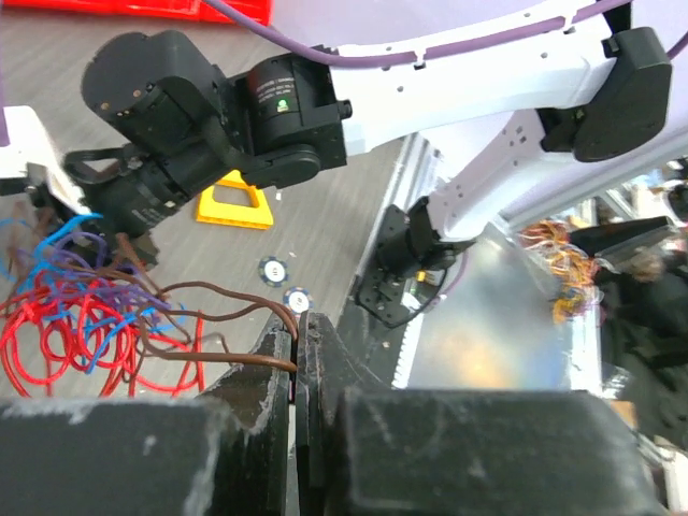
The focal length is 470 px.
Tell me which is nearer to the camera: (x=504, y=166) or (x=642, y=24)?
(x=504, y=166)

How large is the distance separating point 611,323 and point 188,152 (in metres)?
2.959

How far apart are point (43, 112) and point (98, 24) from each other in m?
0.159

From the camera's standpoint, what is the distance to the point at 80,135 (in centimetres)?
48.6

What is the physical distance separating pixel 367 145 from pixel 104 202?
0.620 ft

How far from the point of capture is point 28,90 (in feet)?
1.536

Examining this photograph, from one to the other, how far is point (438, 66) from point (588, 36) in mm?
99

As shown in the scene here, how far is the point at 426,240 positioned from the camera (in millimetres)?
601

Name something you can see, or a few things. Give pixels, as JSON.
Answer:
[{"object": "brown cable", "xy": [226, 292]}]

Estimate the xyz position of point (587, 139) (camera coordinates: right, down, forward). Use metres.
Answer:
(0.187, -0.092, 0.372)

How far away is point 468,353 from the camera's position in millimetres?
744

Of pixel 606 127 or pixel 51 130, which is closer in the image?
pixel 606 127

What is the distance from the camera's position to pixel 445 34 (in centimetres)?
31.9

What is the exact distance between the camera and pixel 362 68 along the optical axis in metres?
0.310

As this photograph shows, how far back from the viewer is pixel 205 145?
0.308 m

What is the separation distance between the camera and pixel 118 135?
1.685 ft

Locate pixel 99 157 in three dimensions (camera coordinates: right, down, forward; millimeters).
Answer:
(-183, -75, 334)

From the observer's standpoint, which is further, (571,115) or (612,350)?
(612,350)
